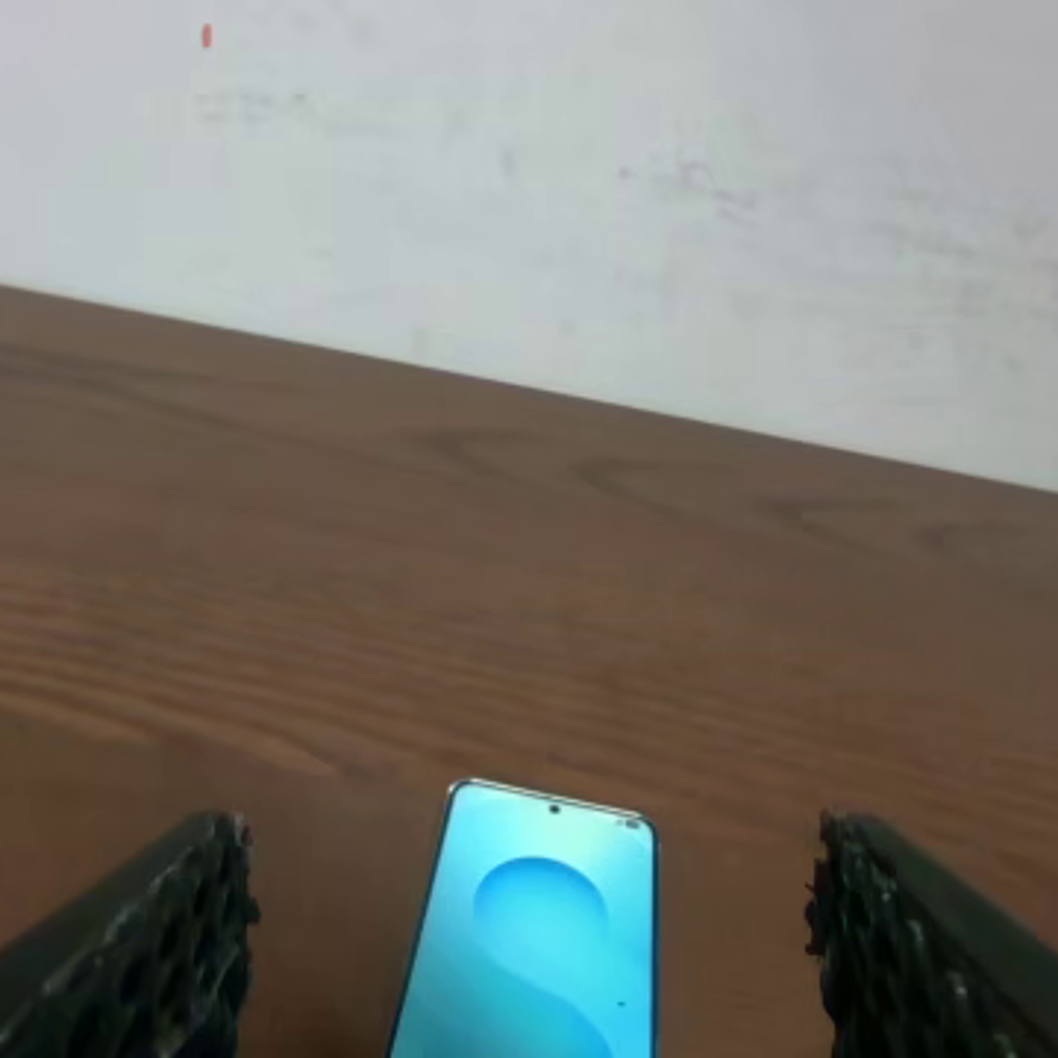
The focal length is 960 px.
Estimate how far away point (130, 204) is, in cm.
57.0
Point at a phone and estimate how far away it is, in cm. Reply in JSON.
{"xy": [530, 985], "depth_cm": 25.2}
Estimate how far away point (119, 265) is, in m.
0.587
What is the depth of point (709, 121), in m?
0.533
